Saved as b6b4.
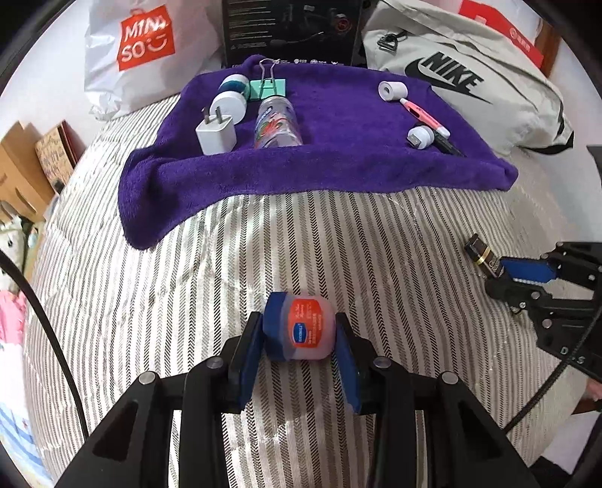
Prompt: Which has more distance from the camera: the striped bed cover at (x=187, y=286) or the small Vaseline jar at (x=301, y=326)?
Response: Farther: the striped bed cover

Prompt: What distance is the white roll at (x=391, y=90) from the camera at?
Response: I'd estimate 22 centimeters.

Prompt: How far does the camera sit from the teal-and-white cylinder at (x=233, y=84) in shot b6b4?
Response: It's about 18 centimeters away.

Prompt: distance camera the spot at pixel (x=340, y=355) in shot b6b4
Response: Its depth is about 10 centimeters.

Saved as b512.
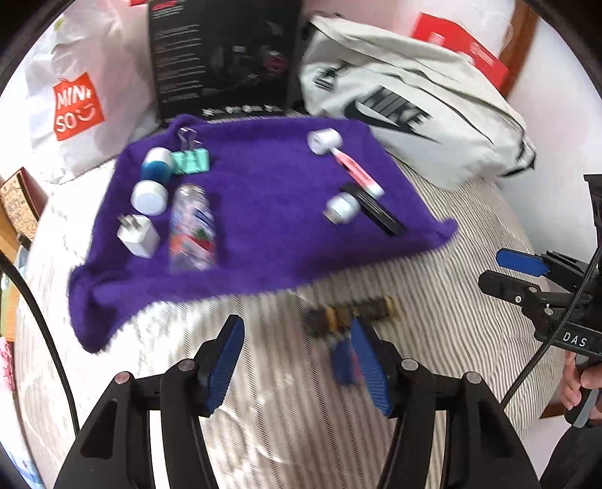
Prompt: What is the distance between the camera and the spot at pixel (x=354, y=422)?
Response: It's roughly 14 centimeters from the lens.

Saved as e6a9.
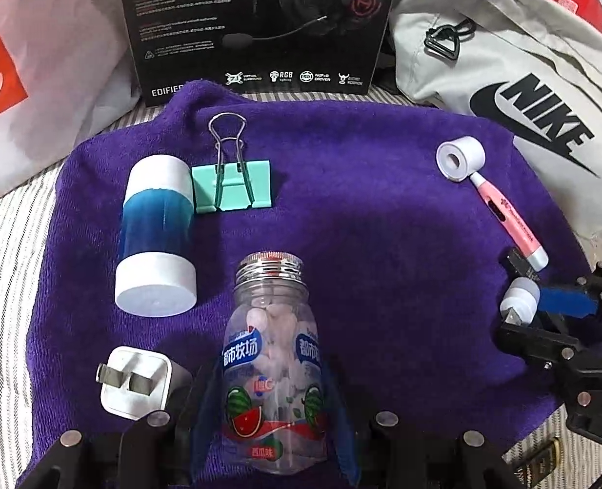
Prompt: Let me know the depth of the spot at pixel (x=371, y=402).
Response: 8 centimeters from the camera.

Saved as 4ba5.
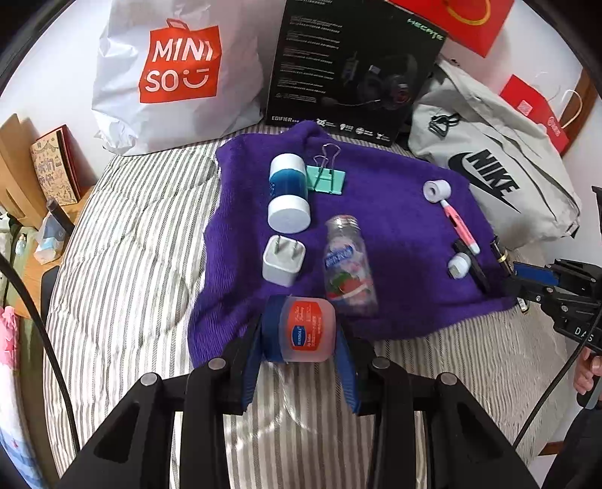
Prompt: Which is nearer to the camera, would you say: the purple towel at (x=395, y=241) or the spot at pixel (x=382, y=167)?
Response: That's the purple towel at (x=395, y=241).

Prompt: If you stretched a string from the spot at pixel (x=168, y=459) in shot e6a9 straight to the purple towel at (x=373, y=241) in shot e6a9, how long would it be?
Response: Approximately 14 centimeters.

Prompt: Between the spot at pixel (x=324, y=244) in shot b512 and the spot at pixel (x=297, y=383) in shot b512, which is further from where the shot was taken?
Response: The spot at pixel (x=324, y=244) in shot b512 is further away.

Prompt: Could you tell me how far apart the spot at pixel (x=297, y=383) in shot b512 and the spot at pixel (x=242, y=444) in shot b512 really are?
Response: The distance is about 7 centimeters.

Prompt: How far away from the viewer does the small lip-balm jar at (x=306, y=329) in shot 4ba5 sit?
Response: Looks like 11 centimeters.

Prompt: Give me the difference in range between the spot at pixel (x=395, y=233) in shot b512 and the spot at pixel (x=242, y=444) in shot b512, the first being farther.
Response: Something like 9 centimeters.

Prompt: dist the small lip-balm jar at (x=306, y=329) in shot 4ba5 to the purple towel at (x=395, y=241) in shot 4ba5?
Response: 16 centimeters

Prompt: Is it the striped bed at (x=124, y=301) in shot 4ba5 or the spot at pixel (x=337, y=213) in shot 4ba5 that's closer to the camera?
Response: Going with the striped bed at (x=124, y=301) in shot 4ba5.

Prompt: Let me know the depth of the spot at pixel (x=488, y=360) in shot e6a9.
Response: It's 13 centimeters away.

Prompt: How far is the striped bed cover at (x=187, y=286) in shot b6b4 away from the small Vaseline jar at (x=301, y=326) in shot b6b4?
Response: roughly 8 centimeters

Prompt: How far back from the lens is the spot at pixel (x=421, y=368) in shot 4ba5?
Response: 17 centimeters or so.

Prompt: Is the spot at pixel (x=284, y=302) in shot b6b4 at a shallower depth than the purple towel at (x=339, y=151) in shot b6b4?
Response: Yes

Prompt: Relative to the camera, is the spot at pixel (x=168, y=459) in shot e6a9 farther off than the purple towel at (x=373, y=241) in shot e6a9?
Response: No

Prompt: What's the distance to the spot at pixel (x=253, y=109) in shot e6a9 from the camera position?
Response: Close to 17 centimeters.

